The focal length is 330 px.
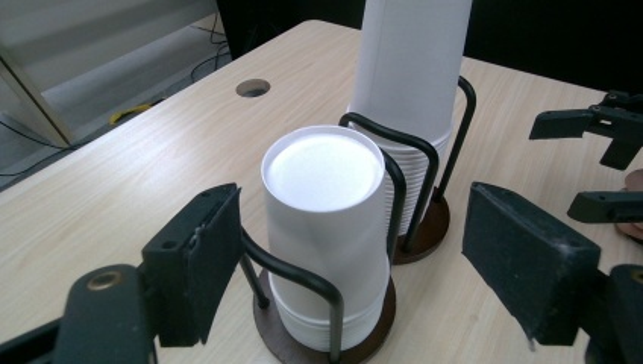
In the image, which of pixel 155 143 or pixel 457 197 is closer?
pixel 457 197

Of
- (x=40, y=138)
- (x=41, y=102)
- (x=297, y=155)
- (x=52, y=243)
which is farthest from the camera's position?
(x=40, y=138)

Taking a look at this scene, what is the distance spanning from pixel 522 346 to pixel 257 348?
0.188 m

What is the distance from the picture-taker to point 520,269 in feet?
0.244

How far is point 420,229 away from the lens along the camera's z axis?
283mm

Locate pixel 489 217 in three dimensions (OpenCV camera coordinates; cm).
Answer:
(4.4, 0.9, 8.5)

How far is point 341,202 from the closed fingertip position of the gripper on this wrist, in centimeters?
1.7

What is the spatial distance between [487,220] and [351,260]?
0.251 ft

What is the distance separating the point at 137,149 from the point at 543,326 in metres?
0.417

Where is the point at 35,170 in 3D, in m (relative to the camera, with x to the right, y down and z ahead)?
(-1.116, -0.043, 1.275)

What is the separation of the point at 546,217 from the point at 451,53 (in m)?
0.131

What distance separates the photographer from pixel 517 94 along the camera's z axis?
43.8 centimetres

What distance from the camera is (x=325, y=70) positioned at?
1.625 ft

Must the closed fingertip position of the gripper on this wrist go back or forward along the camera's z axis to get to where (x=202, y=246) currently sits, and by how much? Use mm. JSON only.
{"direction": "back", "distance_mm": 41}

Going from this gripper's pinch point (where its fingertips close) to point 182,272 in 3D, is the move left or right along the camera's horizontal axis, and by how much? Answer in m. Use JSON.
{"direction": "left", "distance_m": 0.038}

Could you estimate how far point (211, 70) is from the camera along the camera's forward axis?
1782 mm

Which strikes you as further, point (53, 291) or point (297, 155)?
point (53, 291)

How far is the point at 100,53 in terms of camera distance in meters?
1.354

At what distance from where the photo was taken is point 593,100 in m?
0.424

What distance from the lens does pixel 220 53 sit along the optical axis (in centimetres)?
190.0

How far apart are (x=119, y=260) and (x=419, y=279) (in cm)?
25.7

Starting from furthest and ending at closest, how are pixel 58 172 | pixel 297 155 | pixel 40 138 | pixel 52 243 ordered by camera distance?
pixel 40 138, pixel 58 172, pixel 52 243, pixel 297 155

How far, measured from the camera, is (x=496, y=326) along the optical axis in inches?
9.39

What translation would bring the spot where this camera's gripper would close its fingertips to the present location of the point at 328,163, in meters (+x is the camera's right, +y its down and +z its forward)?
(-0.007, -0.015, 0.035)

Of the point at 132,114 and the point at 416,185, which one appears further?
the point at 132,114

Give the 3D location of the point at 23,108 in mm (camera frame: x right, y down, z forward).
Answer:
(-1124, -277, 1233)

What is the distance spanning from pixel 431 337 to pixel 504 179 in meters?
0.187
